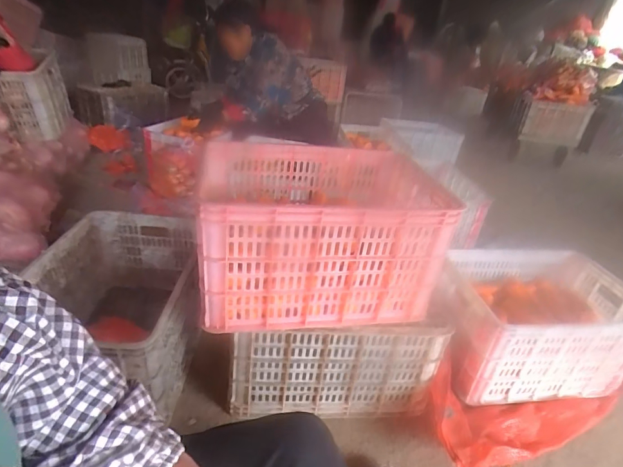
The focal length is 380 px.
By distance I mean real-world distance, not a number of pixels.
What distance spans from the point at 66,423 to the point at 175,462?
0.088 meters

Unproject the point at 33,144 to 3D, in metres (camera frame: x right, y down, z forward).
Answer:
(-1.086, -0.349, 1.498)

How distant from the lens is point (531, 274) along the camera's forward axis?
1122mm

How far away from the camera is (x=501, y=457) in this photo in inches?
31.26

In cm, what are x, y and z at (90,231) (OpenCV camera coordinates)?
(-60.5, -0.6, 104.7)

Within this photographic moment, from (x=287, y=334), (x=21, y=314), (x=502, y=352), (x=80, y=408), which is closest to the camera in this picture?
(x=21, y=314)

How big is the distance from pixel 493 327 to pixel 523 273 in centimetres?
35.8

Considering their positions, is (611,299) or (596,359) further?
(611,299)

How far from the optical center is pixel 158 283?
3.762ft

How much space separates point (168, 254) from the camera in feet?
3.715

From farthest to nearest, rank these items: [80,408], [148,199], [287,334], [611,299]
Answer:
1. [148,199]
2. [611,299]
3. [287,334]
4. [80,408]

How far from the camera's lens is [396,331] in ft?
2.564

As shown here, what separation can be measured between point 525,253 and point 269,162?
840mm

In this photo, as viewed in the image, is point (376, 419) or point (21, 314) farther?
point (376, 419)

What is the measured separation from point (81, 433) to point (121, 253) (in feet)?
2.992

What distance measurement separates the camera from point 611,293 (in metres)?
1.032

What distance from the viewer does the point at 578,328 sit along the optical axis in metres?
0.821

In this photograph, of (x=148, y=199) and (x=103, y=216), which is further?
(x=148, y=199)

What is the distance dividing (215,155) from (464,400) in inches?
33.30

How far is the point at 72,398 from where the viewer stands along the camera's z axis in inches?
11.90

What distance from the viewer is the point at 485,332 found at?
0.862 meters

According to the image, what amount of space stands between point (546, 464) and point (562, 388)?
0.207 m

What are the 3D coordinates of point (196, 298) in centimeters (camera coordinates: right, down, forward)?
(-29.0, 16.4, 96.1)
